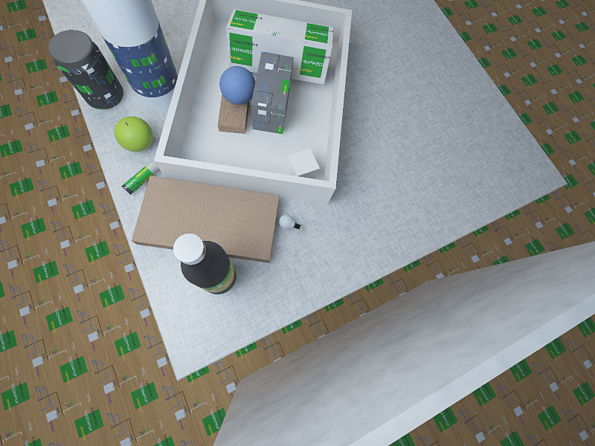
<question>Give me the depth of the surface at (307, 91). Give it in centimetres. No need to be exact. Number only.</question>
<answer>67</answer>
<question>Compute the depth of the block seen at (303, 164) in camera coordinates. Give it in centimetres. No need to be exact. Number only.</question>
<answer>57</answer>
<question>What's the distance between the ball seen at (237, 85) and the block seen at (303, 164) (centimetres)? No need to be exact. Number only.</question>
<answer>18</answer>
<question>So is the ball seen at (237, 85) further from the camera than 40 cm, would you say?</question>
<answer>yes</answer>
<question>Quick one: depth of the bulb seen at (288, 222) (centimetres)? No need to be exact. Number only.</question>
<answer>56</answer>
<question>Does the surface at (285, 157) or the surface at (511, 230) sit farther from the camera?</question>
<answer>surface at (511, 230)</answer>
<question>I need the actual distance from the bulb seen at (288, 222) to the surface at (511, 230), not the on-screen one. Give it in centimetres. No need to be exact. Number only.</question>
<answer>137</answer>
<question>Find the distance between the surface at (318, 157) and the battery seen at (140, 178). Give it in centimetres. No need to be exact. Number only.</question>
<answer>33</answer>
